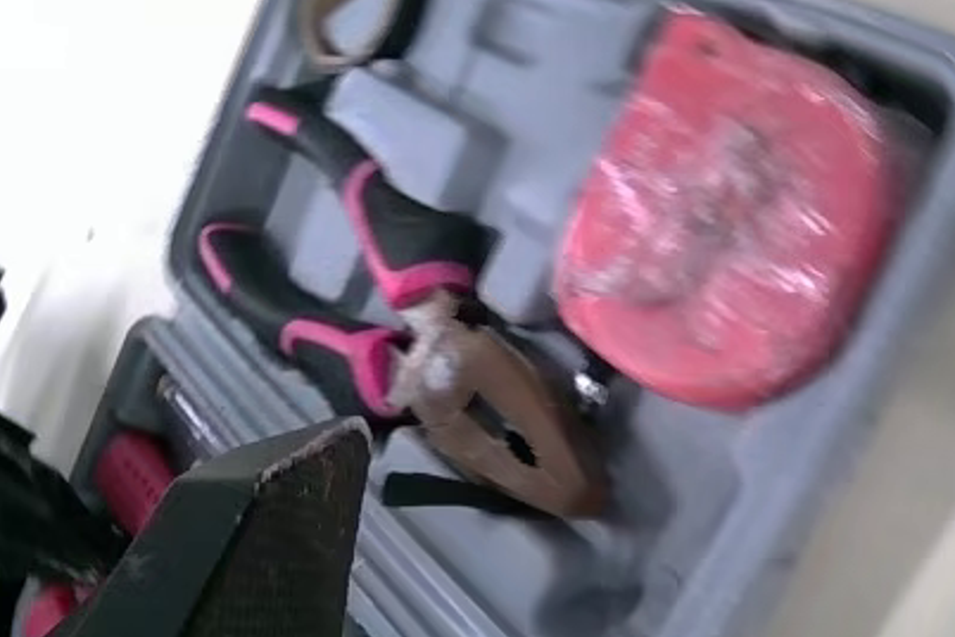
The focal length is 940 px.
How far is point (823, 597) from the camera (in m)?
0.137
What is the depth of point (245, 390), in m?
0.230
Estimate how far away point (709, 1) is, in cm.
15.7
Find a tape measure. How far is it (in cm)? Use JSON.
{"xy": [728, 236], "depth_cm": 14.3}
